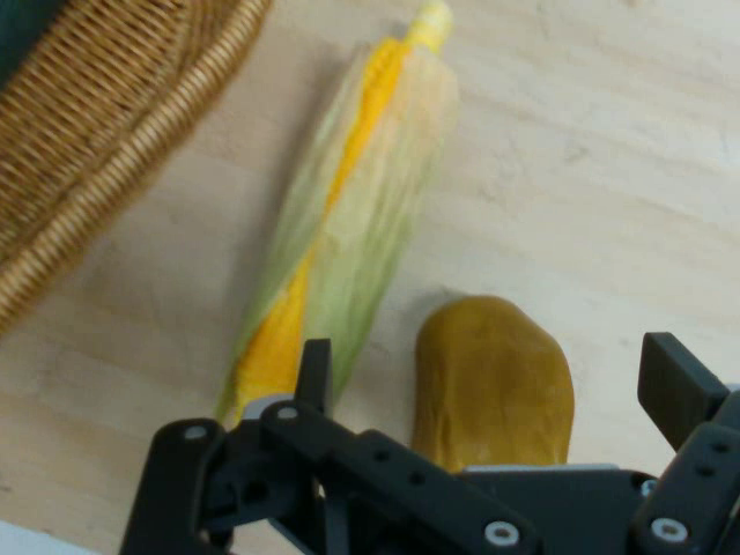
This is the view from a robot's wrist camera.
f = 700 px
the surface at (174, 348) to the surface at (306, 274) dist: 7.2 cm
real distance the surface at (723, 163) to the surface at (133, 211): 26.7 cm
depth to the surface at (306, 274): 24.8 cm
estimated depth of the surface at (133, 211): 29.4 cm
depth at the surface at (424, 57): 27.7 cm
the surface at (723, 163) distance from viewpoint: 32.9 cm
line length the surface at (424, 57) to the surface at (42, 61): 16.1 cm
